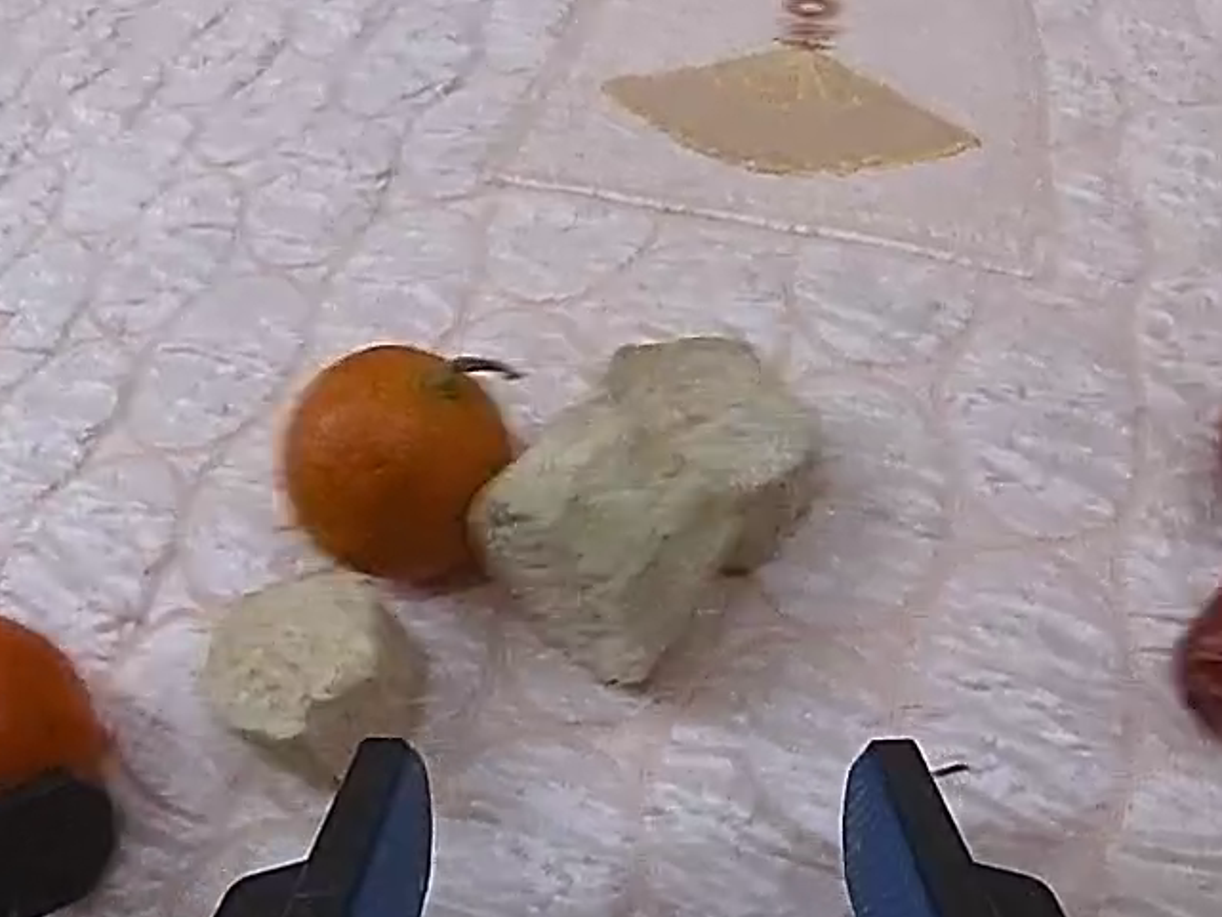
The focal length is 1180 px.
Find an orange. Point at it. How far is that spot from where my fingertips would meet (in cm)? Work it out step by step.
Where the fingertips would meet: at (626, 801), depth ~ 12.9 cm
Orange: at (391, 443), depth ~ 15.1 cm
Ahead = object depth - fingertip depth = 15.1 - 12.9 = 2.2 cm
Right of the fingertips ~ -3.0 cm
Down from the fingertips ~ -4.1 cm
Total distance = sqrt(ahead**2 + right**2 + down**2) = sqrt(2.2**2 + (-3.0)**2 + (-4.1)**2) = 5.5 cm
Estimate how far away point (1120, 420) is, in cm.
17.0
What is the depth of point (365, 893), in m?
0.095
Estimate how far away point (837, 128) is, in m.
0.222
